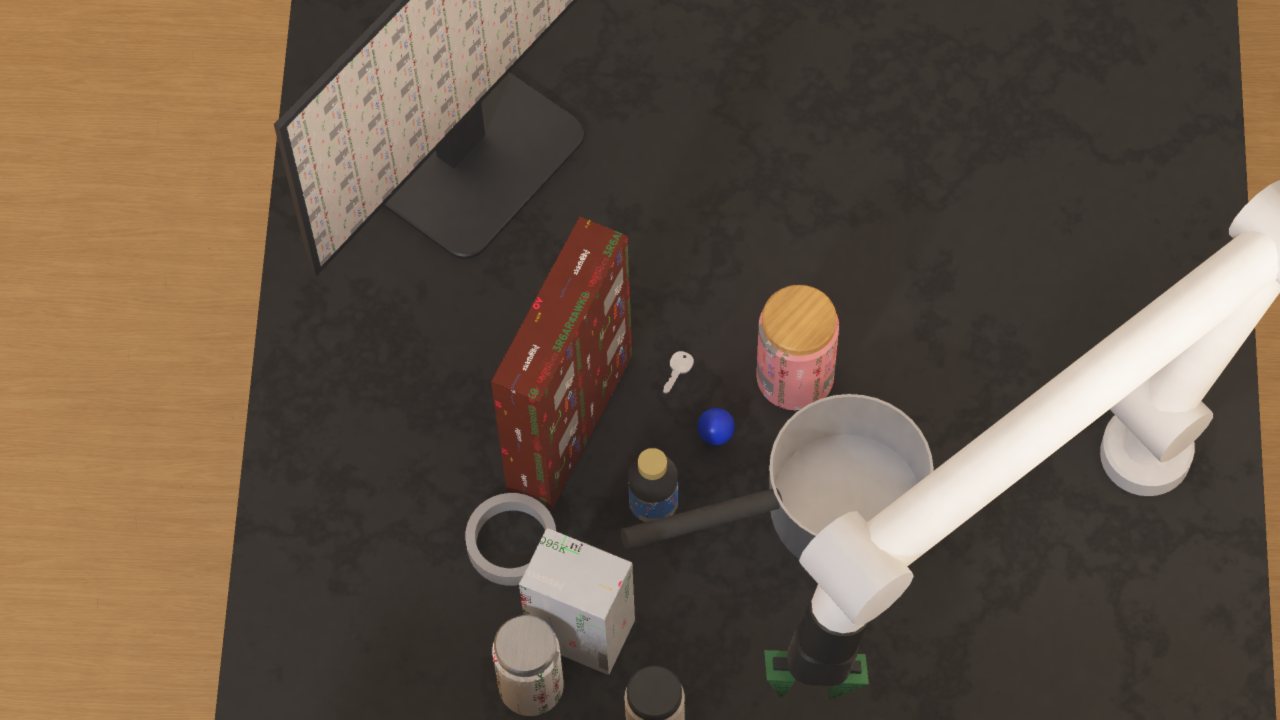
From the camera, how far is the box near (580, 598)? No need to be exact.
3.0 m
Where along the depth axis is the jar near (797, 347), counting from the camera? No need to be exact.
3.1 m
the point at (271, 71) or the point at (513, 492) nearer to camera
The point at (513, 492)
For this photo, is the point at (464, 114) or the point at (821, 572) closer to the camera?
The point at (821, 572)
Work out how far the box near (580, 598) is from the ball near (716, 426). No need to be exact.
0.3 m
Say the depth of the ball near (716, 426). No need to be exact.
3.2 m
